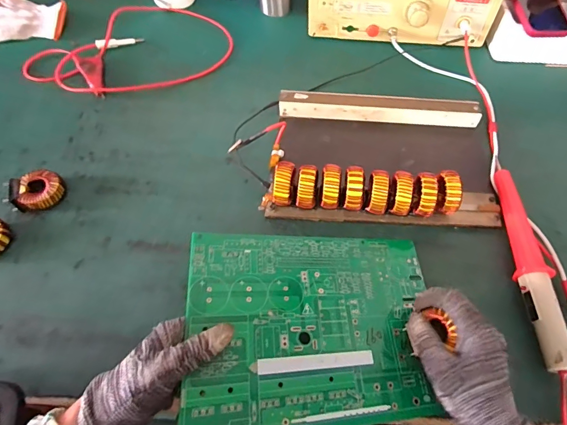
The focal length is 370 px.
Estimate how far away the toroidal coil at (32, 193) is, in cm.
44.7
